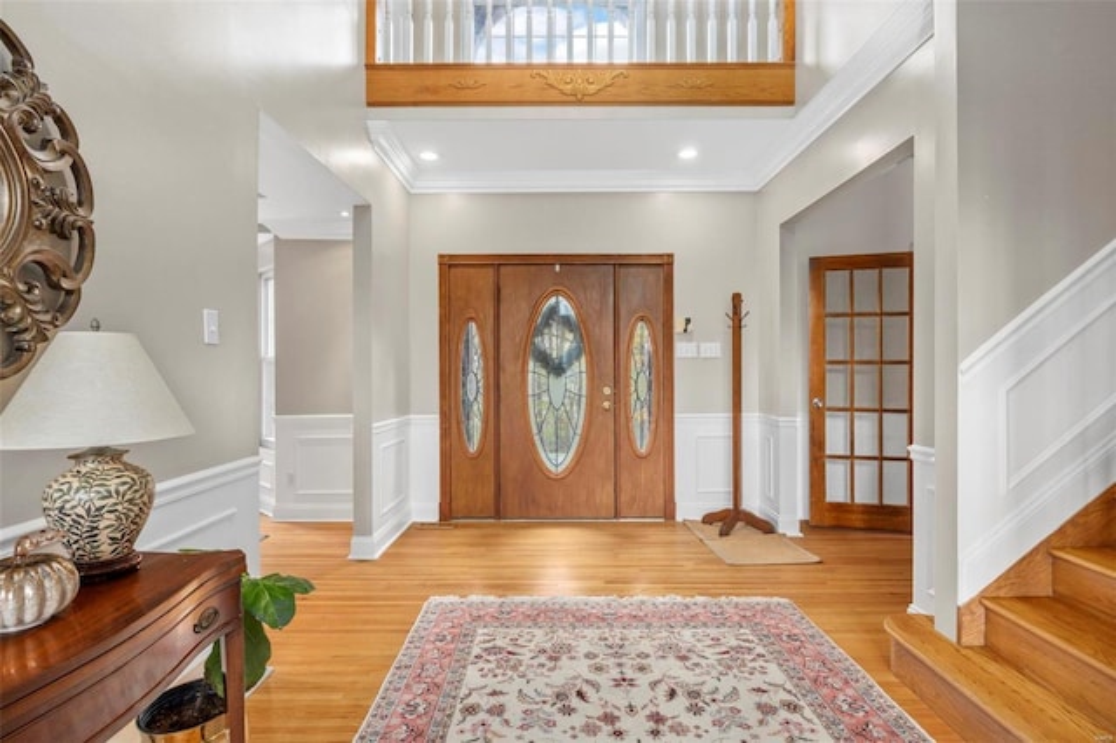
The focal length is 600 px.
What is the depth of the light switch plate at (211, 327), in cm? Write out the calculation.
Opposite edges: (210, 308), (212, 345)
Real span ≈ 12.3 cm
Span in the image = √((212 - 210)² + (345 - 308)²) = 37 px
Depth = focal length · real span / span in the image = 600 · 12.3 / 37 = 199.5 cm
